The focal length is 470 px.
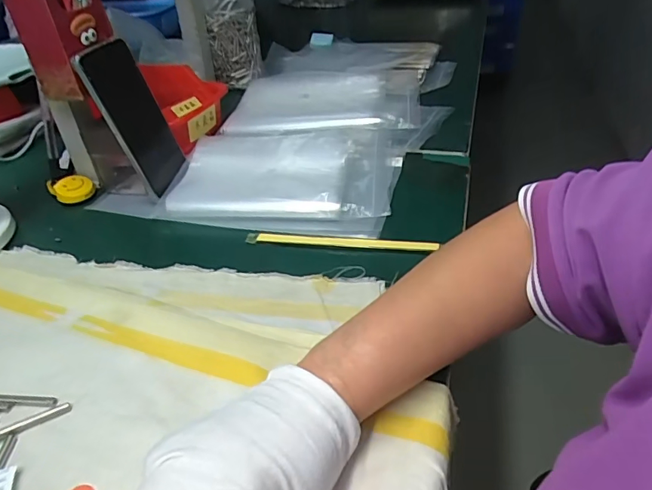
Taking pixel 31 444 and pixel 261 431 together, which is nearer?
pixel 261 431

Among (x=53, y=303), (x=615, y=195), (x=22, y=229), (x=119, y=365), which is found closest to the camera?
(x=615, y=195)

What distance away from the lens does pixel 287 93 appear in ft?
2.217

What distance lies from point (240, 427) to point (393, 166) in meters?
0.388

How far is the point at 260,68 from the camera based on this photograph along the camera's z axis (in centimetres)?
82.5

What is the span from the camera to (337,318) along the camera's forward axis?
378 mm

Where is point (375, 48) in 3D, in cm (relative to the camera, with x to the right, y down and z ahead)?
(8.8, -35.1, 84.2)

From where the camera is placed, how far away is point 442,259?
0.331m

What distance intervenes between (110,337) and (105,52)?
30.0 cm

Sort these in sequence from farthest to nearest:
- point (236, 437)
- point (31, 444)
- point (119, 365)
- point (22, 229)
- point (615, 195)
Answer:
1. point (22, 229)
2. point (119, 365)
3. point (31, 444)
4. point (615, 195)
5. point (236, 437)

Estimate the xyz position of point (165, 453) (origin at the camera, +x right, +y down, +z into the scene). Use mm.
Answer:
(-82, 107, 241)

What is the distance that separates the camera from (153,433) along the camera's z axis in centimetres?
30.3

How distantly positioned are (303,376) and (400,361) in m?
0.060

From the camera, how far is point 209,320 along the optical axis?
1.244ft

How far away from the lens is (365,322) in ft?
0.964

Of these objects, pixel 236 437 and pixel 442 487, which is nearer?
pixel 236 437

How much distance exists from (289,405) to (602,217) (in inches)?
7.83

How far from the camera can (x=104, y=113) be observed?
0.476 meters

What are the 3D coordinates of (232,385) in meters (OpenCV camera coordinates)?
(-0.065, 0.098, 0.329)

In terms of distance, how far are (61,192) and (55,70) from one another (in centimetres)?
14.2

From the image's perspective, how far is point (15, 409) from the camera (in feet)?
1.065

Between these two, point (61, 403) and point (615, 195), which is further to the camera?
point (61, 403)

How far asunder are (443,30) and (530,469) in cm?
123.3
